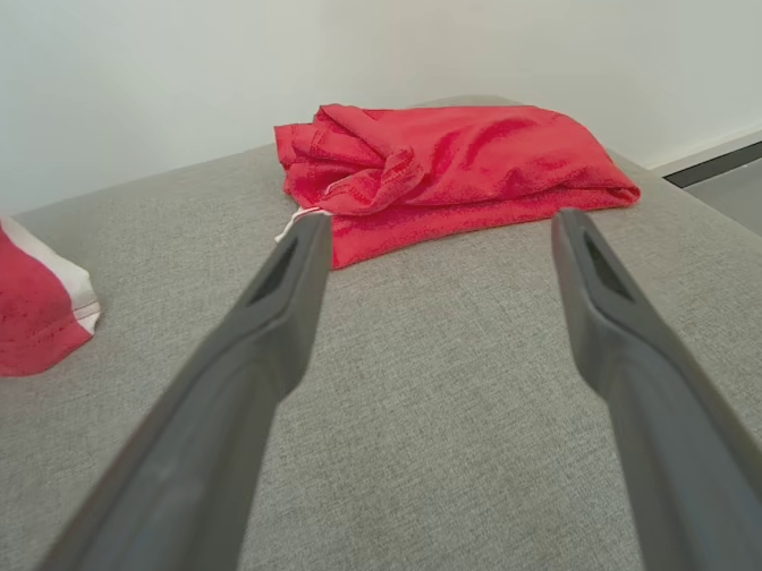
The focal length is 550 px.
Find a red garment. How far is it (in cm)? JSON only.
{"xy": [417, 175], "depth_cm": 30.4}
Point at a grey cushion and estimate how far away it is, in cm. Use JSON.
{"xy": [442, 473], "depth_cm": 20.0}
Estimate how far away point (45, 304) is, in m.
0.25
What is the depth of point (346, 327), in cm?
26.1
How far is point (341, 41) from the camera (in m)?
0.60
